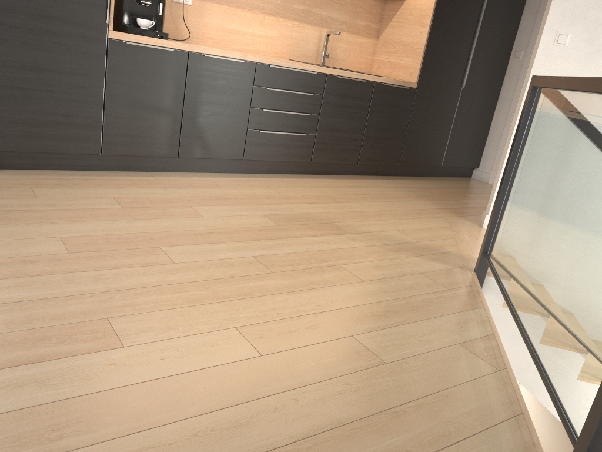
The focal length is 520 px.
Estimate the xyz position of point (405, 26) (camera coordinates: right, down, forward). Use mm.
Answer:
(923, -1750, 4583)

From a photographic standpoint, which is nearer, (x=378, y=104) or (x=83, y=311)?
(x=83, y=311)

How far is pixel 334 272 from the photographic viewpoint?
238cm

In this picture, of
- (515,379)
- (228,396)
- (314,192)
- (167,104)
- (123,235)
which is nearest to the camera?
(228,396)

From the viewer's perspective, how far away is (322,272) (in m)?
2.36

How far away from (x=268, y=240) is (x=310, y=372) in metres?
1.12

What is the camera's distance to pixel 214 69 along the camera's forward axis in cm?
344

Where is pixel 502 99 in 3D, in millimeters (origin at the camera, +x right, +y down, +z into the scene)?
(2016, -1265, 5205)

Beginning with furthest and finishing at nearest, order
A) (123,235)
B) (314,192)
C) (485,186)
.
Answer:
(485,186) > (314,192) > (123,235)

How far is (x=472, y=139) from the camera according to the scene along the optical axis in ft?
17.2

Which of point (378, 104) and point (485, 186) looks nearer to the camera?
point (378, 104)

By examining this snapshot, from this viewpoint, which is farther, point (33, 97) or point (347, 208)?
point (347, 208)

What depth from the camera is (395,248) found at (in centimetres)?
287

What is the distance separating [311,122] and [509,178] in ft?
6.07

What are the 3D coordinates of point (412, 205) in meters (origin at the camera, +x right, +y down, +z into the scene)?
(0.84, -0.16, 3.89)

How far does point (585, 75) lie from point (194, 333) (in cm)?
291

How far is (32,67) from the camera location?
2.85 metres

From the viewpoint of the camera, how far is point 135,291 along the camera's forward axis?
6.22 ft

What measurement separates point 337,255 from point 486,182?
3.32 m

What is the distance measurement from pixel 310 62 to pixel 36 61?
7.68 feet

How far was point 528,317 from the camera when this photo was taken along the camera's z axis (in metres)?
1.86

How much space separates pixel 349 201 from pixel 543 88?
1.60 meters

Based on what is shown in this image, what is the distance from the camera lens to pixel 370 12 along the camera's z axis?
4.71 metres
